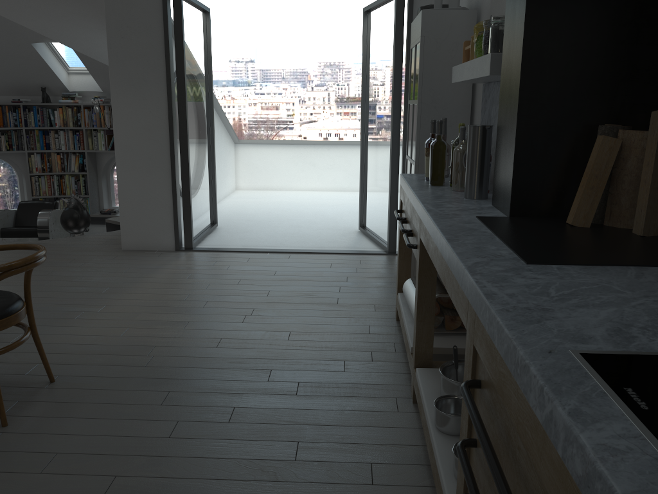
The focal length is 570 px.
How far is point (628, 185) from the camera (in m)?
1.994
